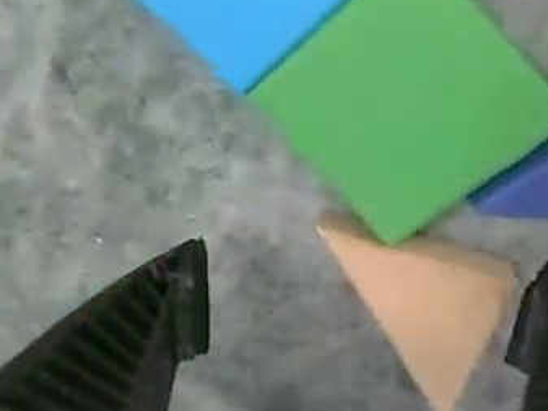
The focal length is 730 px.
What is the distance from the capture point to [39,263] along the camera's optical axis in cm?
14.4

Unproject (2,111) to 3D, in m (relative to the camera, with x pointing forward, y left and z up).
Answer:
(0.129, 0.048, 0.017)

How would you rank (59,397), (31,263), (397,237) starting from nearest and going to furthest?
(59,397) → (397,237) → (31,263)

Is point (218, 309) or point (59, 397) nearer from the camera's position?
point (59, 397)

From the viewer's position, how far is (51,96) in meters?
0.13

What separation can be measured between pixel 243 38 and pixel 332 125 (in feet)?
0.06

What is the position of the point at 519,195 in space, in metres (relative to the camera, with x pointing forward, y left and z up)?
(0.117, -0.039, 0.002)

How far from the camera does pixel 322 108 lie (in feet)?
0.37

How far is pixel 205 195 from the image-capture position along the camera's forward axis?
133 millimetres

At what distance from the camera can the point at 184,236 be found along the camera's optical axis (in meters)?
0.14

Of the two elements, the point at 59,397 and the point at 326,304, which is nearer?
the point at 59,397

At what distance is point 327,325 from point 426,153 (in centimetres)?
4.6

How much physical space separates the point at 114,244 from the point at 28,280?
0.02 m

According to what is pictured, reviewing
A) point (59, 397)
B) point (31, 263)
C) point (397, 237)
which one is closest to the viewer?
point (59, 397)

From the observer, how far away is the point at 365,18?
105mm

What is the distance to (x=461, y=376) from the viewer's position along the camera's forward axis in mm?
137

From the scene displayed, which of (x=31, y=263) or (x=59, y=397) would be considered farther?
(x=31, y=263)

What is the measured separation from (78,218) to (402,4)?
72 mm

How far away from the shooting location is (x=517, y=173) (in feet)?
0.38

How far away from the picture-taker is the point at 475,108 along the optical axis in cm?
11.0

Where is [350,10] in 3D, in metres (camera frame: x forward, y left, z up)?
(0.105, -0.011, 0.028)

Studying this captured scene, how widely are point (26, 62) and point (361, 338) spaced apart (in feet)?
0.27
